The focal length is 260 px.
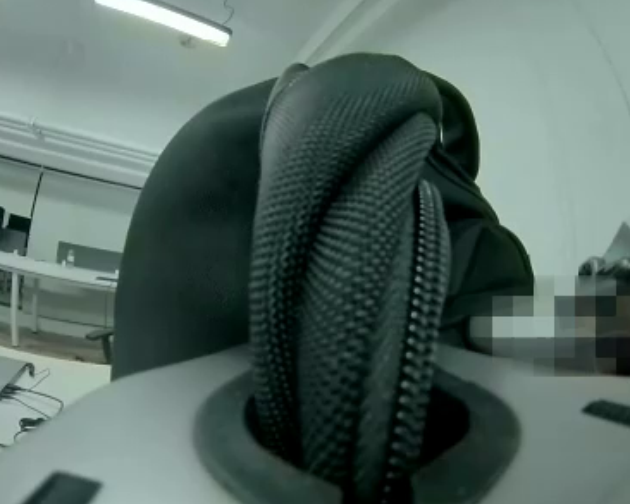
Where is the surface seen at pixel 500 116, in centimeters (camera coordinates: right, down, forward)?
(80.2, -56.7, 85.7)

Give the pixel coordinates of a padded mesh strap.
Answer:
(348, 332)

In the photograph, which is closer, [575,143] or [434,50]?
[575,143]

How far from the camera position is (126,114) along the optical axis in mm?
2253

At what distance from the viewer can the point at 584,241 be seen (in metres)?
0.609

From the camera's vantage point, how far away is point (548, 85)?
655 millimetres

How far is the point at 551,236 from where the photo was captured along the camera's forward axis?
0.709 m

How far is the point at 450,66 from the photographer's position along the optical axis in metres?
1.066

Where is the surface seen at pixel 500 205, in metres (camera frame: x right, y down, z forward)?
(0.741, -0.165, 0.882)

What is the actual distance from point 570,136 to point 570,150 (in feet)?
0.182

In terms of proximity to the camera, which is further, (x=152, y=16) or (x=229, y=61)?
(x=229, y=61)

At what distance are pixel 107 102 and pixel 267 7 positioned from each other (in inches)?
77.34

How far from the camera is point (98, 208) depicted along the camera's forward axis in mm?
2616

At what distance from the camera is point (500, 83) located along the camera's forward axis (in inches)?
33.03

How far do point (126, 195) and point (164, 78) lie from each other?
1.432m

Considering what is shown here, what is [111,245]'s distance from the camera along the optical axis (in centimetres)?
271.5

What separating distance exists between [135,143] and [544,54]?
133.24 inches

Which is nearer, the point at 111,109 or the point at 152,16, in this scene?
the point at 152,16
